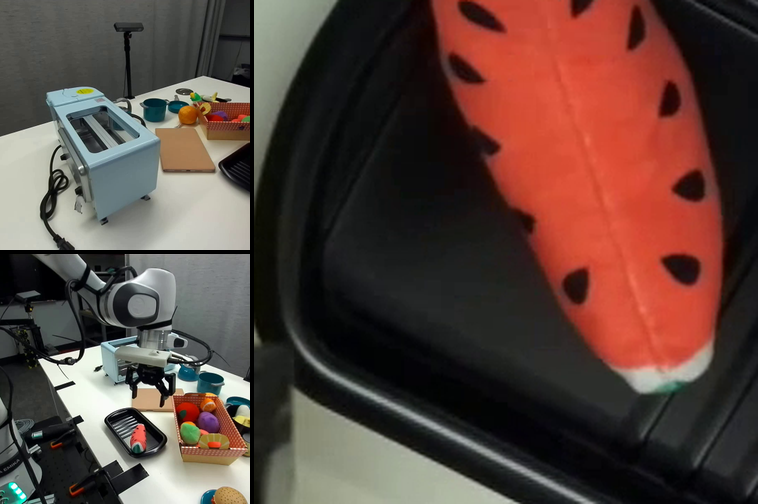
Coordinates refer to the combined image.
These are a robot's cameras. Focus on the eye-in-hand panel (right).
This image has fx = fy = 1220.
Question: Are the camera and the watermelon slice at (x=583, y=129) separated by more than 200 mm? Return a boolean.
Answer: True

Question: What's the distance to point (x=610, y=237) from the camera position in millimeters? Leave out the unit.
Answer: 291

Question: depth from camera for point (x=388, y=379)
Measure in millimeters. Leave out the unit.
Answer: 321

Question: How far does the camera sit from point (x=393, y=434) in millimeters? Leave out the unit.
Answer: 320

